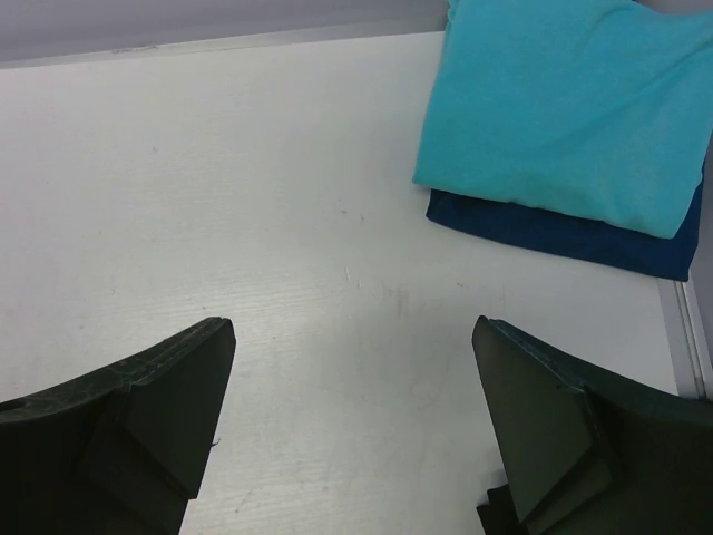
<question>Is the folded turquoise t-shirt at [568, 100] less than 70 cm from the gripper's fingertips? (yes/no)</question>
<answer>Yes.</answer>
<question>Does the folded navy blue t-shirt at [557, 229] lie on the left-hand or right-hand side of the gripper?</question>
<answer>Right.</answer>
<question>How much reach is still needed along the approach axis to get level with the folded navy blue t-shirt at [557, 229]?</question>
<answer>18.0 cm.</answer>
